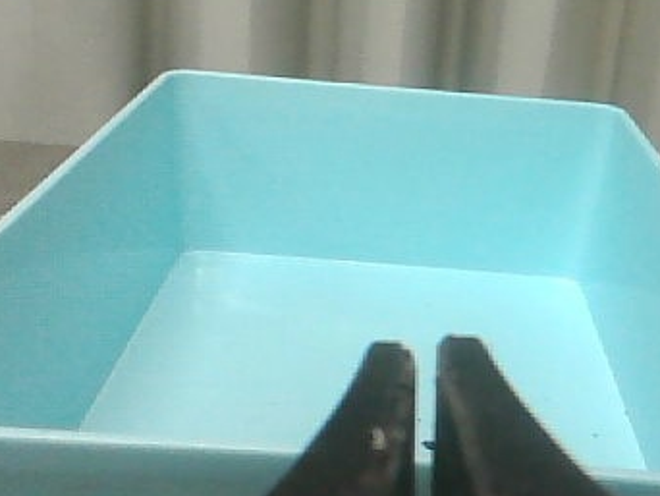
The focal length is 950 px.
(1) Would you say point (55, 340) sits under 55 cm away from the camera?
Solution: yes
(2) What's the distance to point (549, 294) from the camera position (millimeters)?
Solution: Somewhere near 505 mm.
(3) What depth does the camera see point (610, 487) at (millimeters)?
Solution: Approximately 209 mm.
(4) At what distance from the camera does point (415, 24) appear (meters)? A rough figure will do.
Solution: Looks like 0.65 m.
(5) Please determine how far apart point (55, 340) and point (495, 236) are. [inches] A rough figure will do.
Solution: 10 in
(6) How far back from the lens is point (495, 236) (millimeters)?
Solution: 515 mm or so.
